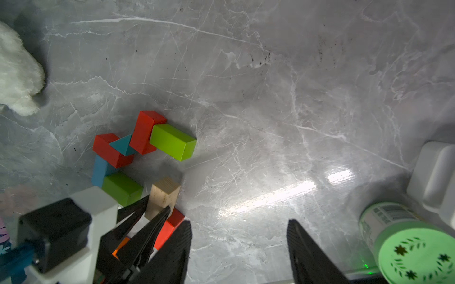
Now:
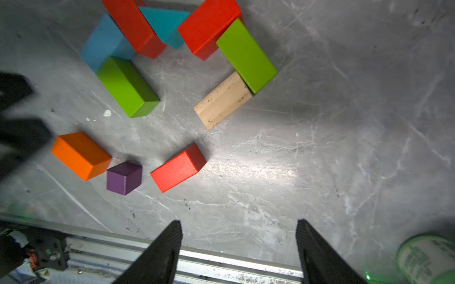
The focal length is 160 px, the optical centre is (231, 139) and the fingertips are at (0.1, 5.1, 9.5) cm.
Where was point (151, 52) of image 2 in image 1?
[125, 162]
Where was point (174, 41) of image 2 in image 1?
[130, 151]
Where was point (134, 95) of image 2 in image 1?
[123, 193]
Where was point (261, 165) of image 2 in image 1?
[218, 202]
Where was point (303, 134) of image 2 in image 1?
[233, 167]
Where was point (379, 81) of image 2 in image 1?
[258, 109]
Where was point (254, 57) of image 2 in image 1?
[170, 140]
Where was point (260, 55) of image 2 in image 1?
[172, 138]
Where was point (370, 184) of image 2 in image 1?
[299, 181]
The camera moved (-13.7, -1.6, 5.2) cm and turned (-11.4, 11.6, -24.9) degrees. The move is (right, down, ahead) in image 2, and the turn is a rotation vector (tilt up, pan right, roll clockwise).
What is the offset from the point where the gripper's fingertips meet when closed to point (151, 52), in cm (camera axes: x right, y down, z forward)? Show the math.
Same point in image 1: (125, 162)
Lens distortion: small
Without the rotation = (125, 162) rotated by (11.4, -11.6, 24.9) degrees = (76, 68)
Disparity in x = 76 − 151 = -75 px
Pixels from centre = 76 − 231 = -155 px
Depth = (focal length × move right − pixels from centre × move ahead) ÷ disparity = (160 × (-13.7) − (-155) × 5.2) ÷ (-75) = (-2192 − (-806)) ÷ (-75) = -1386 ÷ (-75) = 18.5 cm
Right of the camera ≈ -9.5 cm
Down from the camera ≈ -9.5 cm
From the fingertips = (right, down, depth) − fingertips = (-9.5, -9.5, 18.5) − (0.1, 5.1, 9.5) = (-9.6, -14.6, 9.0) cm
Would the fingertips close on that exact spot? no
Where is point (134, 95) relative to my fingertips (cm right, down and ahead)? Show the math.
Same point in image 1: (123, 193)
Lens distortion: small
Without the rotation = (123, 193) rotated by (11.4, -11.6, 24.9) degrees = (62, 101)
Disparity in x = 62 − 134 = -72 px
Pixels from centre = 62 − 231 = -169 px
Depth = (focal length × move right − pixels from centre × move ahead) ÷ disparity = (160 × (-13.7) − (-169) × 5.2) ÷ (-72) = (-2192 − (-878.8)) ÷ (-72) = -1313.2 ÷ (-72) = 18.2 cm
Right of the camera ≈ -11.2 cm
Down from the camera ≈ -4.7 cm
From the fingertips = (right, down, depth) − fingertips = (-11.2, -4.7, 18.2) − (0.1, 5.1, 9.5) = (-11.3, -9.8, 8.7) cm
Would the fingertips close on that exact spot? no
